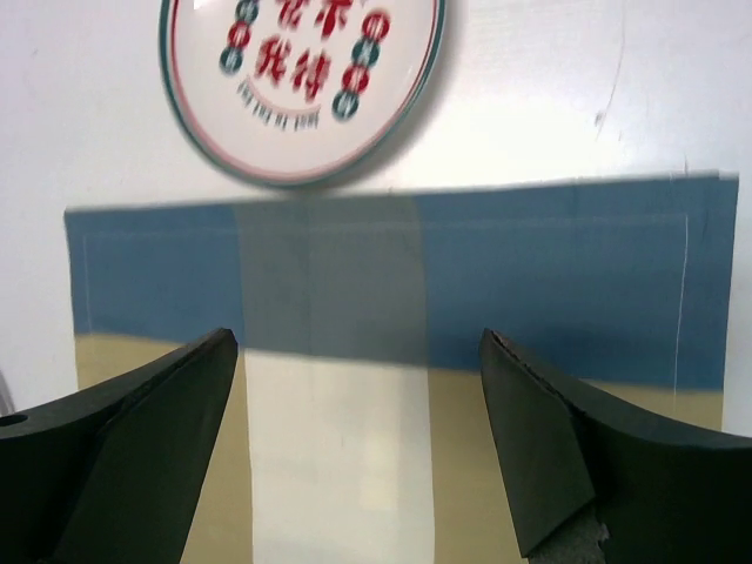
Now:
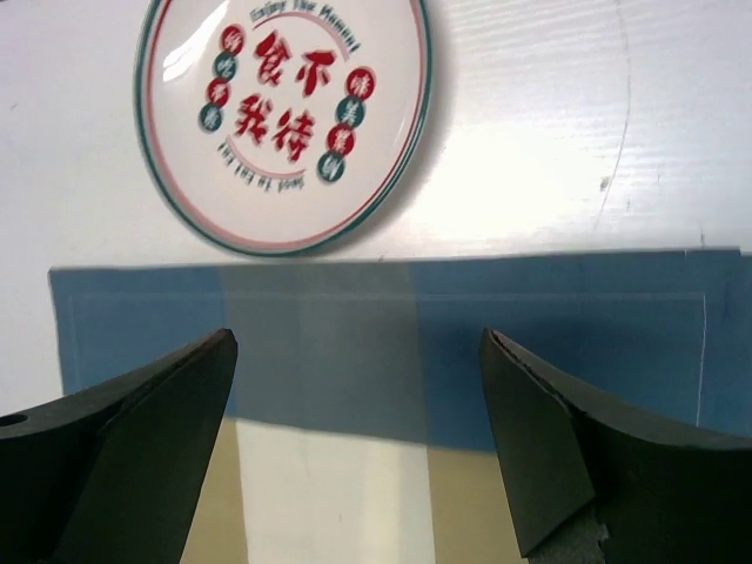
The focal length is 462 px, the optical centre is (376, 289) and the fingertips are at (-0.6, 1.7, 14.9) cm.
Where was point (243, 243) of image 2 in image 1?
[259, 177]
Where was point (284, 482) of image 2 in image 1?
[290, 409]
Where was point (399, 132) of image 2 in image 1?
[410, 71]
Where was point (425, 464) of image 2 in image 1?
[426, 388]
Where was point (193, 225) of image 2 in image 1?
[210, 158]
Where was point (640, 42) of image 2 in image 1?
out of view
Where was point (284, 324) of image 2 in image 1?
[295, 256]
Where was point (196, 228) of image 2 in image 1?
[214, 161]
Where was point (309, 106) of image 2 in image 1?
[326, 47]
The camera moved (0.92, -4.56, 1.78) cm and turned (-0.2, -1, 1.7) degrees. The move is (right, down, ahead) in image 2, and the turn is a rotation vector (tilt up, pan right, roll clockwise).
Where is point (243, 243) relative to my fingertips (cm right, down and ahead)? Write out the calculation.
Match in image 1: (259, 177)
Lens distortion: small
Corrected for the turn = (259, 177) rotated by (0.2, 1, -1.7) degrees = (264, 179)
Shift in y = 179 - 243 = -64 px
Pixels from centre = 179 - 289 = -110 px
Depth = (focal length * move down - pixels from centre * move ahead) / shift = (462 * (-4.56) - (-110) * 1.78) / (-64) = (-2106.72 - (-195.8)) / (-64) = -1910.92 / (-64) = 29.9 cm
Right of the camera = (x - centre x) * depth / focal length = (243 - 376) * 29.9 / 462 = -8.6 cm
Down from the camera = (y - centre y) * depth / focal length = (243 - 289) * 29.9 / 462 = -3.0 cm
Offset = (right, down, depth) - fingertips = (-8.6, -3.0, 29.9) - (-0.6, 1.7, 14.9) = (-8.0, -4.7, 15.0) cm
Between the fingers? no
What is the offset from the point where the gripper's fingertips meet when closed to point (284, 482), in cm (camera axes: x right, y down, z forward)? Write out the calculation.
Match in image 1: (290, 409)
Lens distortion: small
Corrected for the turn = (290, 409) rotated by (0.2, 1, -1.7) degrees = (302, 409)
Shift in y = 409 - 482 = -73 px
Pixels from centre = 409 - 289 = 120 px
Depth = (focal length * move down - pixels from centre * move ahead) / shift = (462 * (-4.56) - 120 * 1.78) / (-73) = (-2106.72 - 213.6) / (-73) = -2320.32 / (-73) = 31.8 cm
Right of the camera = (x - centre x) * depth / focal length = (284 - 376) * 31.8 / 462 = -6.3 cm
Down from the camera = (y - centre y) * depth / focal length = (482 - 289) * 31.8 / 462 = 13.3 cm
Offset = (right, down, depth) - fingertips = (-6.3, 13.3, 31.8) - (-0.6, 1.7, 14.9) = (-5.7, 11.6, 16.9) cm
Between the fingers? no
